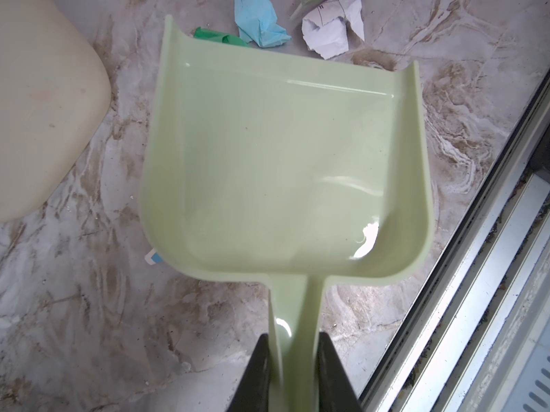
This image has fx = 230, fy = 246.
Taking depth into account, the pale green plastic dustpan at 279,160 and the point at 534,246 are 25.8 cm apart.
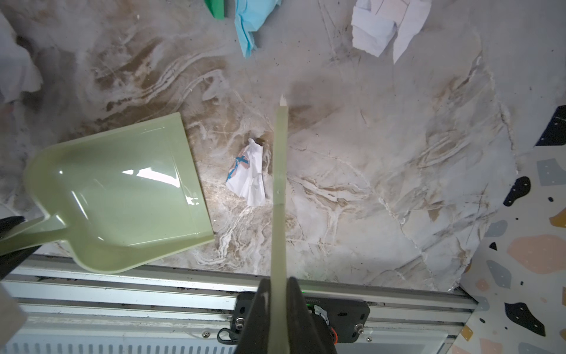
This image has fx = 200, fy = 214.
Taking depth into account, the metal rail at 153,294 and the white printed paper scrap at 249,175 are 18.4 cm apart.
